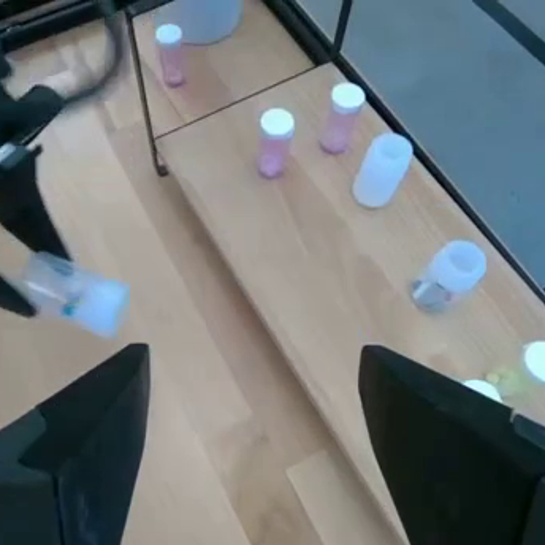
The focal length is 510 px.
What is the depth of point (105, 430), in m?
0.073
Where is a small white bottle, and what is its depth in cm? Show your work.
Position in the image: (390, 151)
Edges: (365, 205), (399, 136)
Span in pixels = √((399 - 365)² + (205 - 136)²) = 77 px
Actual span ≈ 6.1 cm
Distance = focal length × actual span / span in pixels = 510 × 6.1 / 77 = 40.4 cm
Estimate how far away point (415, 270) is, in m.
0.407
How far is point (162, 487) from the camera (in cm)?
39.3
